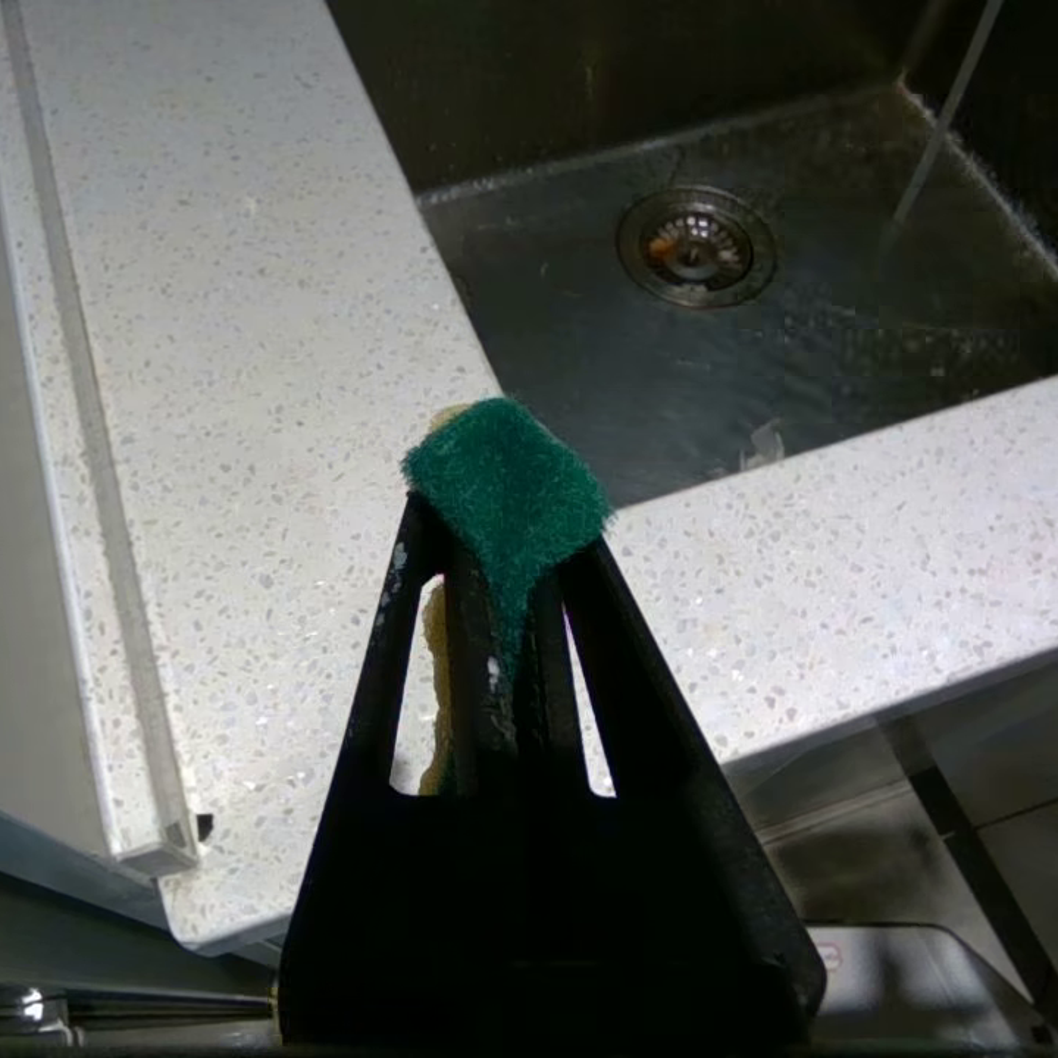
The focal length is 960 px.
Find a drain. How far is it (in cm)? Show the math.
Position in the image: (692, 237)
Endpoints: (619, 247), (773, 247)
Size in pixels = 773 − 619 = 154 px
Physical size ≈ 11.7 cm
Depth = focal length × physical size / size in pixels = 960 × 11.7 / 154 = 72.9 cm
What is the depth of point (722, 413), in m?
0.644
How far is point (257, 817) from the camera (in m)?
0.303
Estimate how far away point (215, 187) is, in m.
0.444
